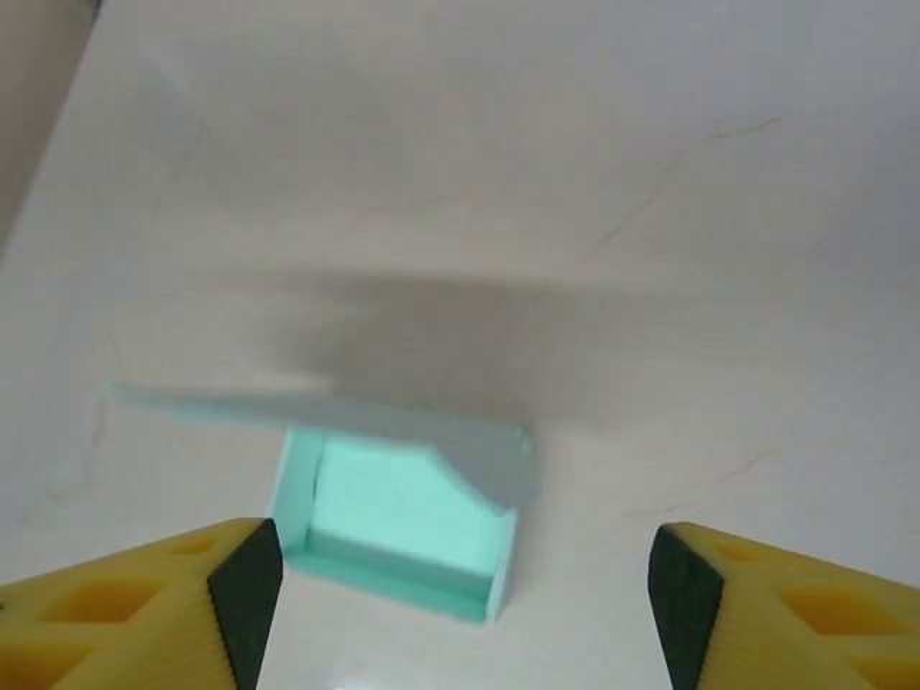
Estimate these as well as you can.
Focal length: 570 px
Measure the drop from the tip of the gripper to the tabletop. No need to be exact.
26cm.
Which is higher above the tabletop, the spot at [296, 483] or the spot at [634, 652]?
The spot at [296, 483].
